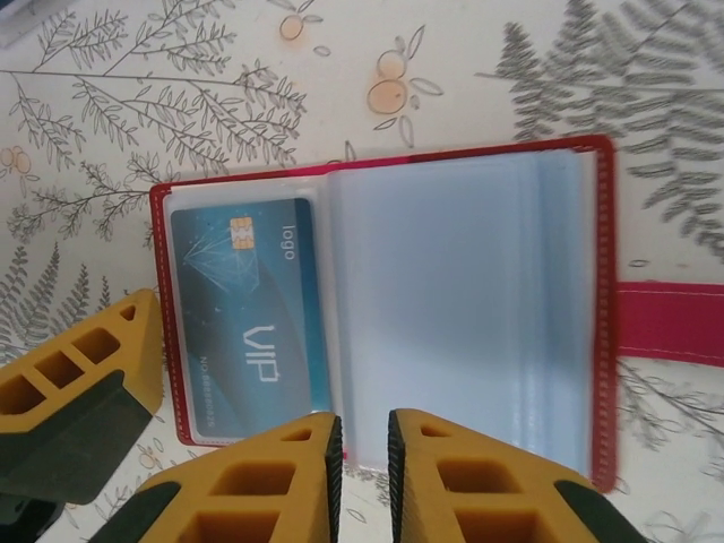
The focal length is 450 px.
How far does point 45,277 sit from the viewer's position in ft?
0.67

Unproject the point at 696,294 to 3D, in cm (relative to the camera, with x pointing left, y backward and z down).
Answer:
(-9.1, -12.0, 0.7)

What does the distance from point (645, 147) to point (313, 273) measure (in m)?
0.10

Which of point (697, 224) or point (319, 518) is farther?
point (697, 224)

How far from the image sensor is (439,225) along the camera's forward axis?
137mm

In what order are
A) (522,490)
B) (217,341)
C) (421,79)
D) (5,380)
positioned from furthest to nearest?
(217,341) → (421,79) → (5,380) → (522,490)

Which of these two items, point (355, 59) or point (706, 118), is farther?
point (355, 59)

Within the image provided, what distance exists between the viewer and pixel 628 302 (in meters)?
0.13

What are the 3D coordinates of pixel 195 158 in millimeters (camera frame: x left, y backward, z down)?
(64, -170, -43)

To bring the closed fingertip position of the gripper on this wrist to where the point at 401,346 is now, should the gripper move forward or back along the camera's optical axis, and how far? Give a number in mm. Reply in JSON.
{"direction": "forward", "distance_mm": 50}

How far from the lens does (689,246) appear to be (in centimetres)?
12.2

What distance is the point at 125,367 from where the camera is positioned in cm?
12.8

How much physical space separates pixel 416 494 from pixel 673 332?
0.332 ft

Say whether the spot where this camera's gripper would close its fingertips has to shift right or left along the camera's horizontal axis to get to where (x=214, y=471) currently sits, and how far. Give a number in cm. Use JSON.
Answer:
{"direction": "left", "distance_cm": 2.3}

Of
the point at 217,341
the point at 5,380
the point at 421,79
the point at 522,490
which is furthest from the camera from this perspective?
the point at 217,341

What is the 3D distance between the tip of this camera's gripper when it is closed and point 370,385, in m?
0.06

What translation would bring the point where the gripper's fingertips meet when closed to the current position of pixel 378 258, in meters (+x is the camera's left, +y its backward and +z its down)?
(-0.004, -0.050, -0.038)

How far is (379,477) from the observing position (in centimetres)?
15.9

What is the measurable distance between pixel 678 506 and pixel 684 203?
0.09 metres

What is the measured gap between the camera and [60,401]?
0.12m

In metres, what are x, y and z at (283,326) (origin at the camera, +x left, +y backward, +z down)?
(0.028, -0.156, 0.019)

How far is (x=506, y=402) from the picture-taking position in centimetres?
13.4

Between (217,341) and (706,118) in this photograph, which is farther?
(217,341)

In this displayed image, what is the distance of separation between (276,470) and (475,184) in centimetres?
9.8

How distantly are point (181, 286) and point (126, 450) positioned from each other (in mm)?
58

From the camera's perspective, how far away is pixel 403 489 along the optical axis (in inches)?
2.85

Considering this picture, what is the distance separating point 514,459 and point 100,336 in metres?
0.12
